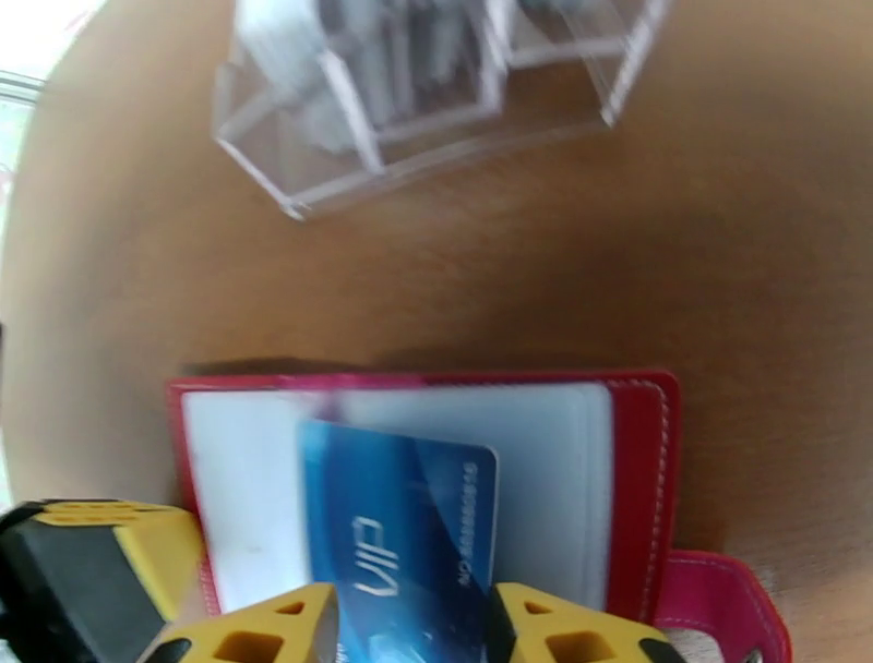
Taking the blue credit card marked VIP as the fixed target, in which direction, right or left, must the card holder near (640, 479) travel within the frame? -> left
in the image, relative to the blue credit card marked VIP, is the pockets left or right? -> right
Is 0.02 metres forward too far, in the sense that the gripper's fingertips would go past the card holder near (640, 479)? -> yes
